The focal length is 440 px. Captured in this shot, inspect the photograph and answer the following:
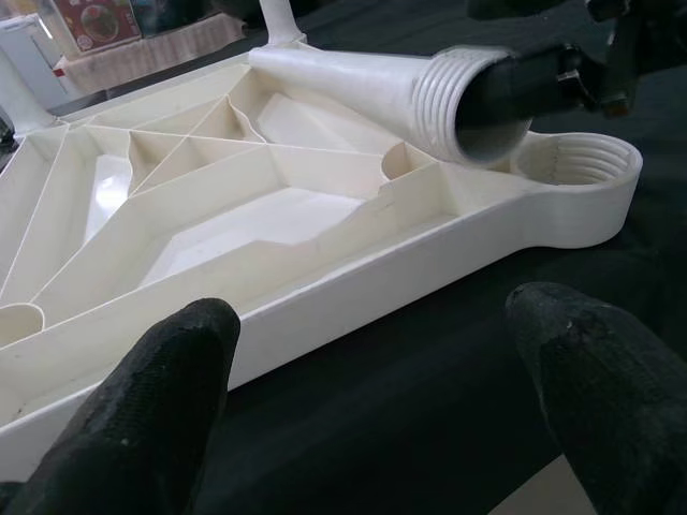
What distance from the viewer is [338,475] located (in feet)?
0.513

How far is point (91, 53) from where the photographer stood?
3.687 feet

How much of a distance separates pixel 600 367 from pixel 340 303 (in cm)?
12.1

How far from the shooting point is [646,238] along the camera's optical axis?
20.1cm

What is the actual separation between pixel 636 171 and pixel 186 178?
0.776 feet

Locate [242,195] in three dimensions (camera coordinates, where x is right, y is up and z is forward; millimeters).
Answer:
(-70, 41, 278)

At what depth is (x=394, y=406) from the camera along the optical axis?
168 millimetres

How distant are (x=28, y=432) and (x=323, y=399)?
0.333 feet

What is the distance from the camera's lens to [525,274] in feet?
0.652

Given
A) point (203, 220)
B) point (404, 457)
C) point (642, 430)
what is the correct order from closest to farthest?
point (642, 430), point (404, 457), point (203, 220)

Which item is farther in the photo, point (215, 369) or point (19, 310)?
point (19, 310)

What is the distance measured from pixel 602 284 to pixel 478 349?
62 millimetres

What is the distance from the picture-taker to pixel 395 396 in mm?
170

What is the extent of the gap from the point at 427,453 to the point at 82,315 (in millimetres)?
140

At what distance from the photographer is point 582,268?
194 mm

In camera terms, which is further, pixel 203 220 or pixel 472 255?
pixel 203 220

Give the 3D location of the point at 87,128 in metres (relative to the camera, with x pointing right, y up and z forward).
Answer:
(-0.267, 0.135, 0.439)

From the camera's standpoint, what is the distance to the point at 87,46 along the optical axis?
111.7 cm

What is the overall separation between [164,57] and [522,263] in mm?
1243

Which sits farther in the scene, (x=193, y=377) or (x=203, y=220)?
(x=203, y=220)

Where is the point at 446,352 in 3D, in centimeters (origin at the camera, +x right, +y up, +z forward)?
(3.8, -3.7, 17.9)

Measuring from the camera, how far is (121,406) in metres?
0.062

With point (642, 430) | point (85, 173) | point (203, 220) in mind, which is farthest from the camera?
point (85, 173)
